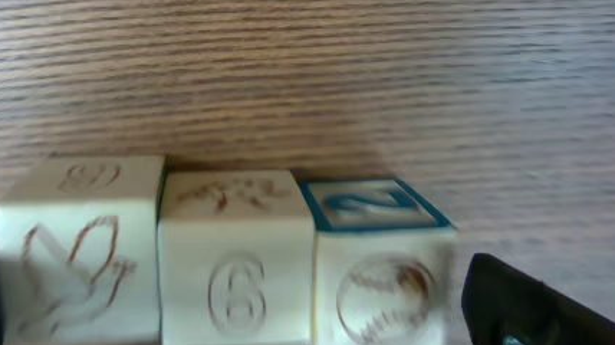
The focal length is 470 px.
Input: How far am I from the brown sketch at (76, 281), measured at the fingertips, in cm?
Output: 3.2cm
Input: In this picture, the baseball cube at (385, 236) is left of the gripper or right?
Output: right
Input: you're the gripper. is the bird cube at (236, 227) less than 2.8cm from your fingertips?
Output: yes
